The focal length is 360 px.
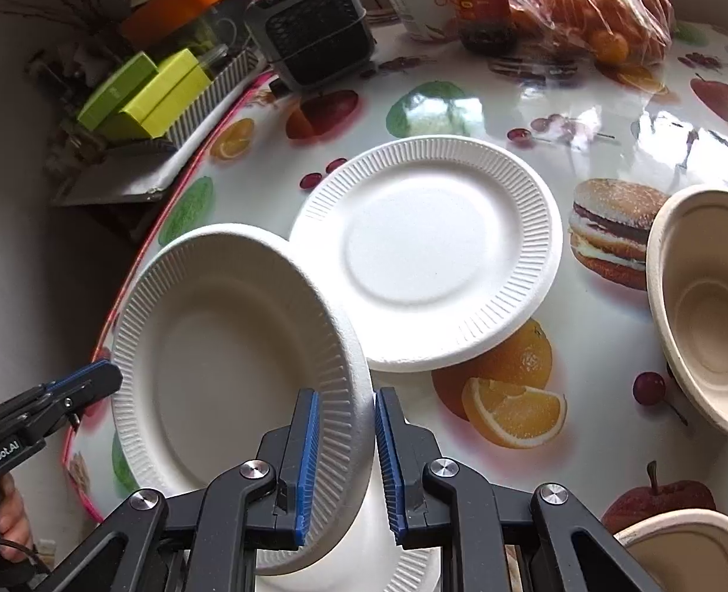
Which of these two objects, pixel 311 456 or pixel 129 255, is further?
pixel 129 255

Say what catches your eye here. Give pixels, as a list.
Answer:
- beige pulp bowl (695, 564)

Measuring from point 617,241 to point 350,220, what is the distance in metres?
0.178

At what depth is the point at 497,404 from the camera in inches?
6.62

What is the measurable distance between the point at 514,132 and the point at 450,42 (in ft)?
0.621

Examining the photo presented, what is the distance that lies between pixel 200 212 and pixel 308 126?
141 millimetres

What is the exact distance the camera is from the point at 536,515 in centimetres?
6.2

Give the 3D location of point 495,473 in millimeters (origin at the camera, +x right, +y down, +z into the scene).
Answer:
(65, 85, 153)

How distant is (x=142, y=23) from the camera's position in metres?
0.436

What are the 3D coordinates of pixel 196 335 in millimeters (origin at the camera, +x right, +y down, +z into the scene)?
(-87, 20, 172)

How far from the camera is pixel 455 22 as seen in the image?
31.2cm

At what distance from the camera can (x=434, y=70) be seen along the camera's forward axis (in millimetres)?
313

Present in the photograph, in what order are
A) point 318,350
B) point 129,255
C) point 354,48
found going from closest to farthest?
1. point 318,350
2. point 354,48
3. point 129,255

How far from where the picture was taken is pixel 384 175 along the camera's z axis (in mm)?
255

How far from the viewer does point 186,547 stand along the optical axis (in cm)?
5.9

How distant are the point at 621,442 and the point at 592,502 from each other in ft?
0.106

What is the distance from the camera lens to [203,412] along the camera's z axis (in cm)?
16.3

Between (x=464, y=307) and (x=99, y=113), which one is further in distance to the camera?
(x=99, y=113)
